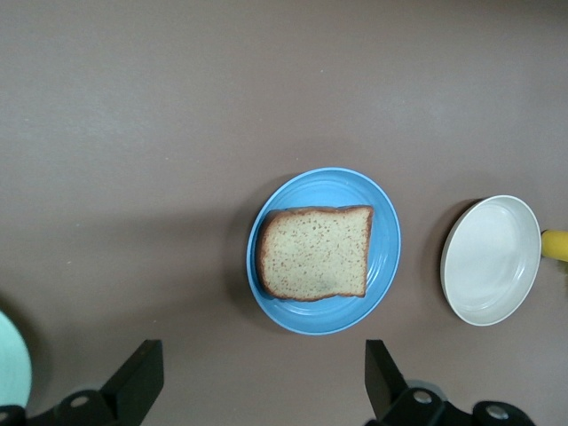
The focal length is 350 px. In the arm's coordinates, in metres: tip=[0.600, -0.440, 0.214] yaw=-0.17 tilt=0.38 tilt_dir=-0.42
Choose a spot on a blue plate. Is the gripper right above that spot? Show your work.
Blue plate: at (383, 266)
Going straight down, the gripper lands at: (202, 241)
Error right in the picture ≈ 0.222 m
Error up in the picture ≈ -0.054 m
Picture right, in the arm's axes = (cos(yaw), sin(yaw)) = (cos(-0.17), sin(-0.17)) = (0.986, -0.169)
Picture up, in the arm's axes = (-sin(yaw), cos(yaw)) = (0.169, 0.986)
Move = error right × picture right + error up × picture up = 0.222 × (0.986, -0.169) + (-0.054) × (0.169, 0.986) = (0.210, -0.091) m
Target = tip + move = (0.600, -0.440) + (0.210, -0.091) = (0.810, -0.531) m
Length of the move = √(0.210² + (-0.091)²) = 0.229 m
Lined up (within 0.02 m)? 0.229 ≥ 0.02, so no
